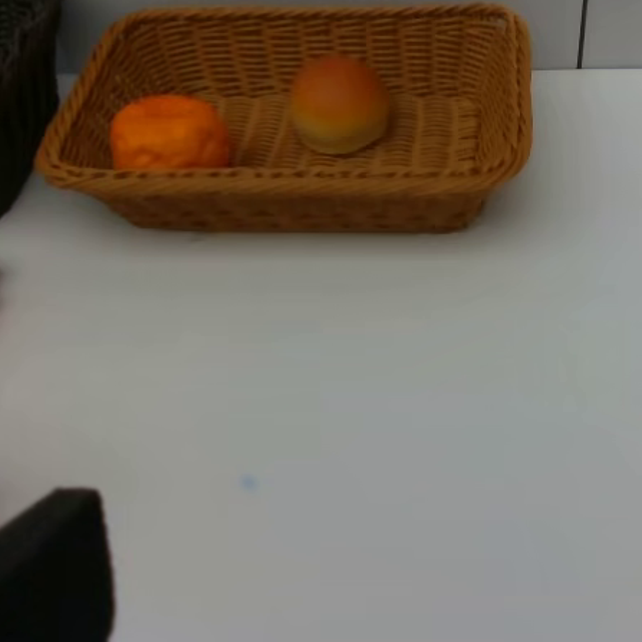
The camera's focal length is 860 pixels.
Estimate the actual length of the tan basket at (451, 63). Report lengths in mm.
Approx. 289 mm
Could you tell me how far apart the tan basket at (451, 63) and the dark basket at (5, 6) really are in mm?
Approx. 318 mm
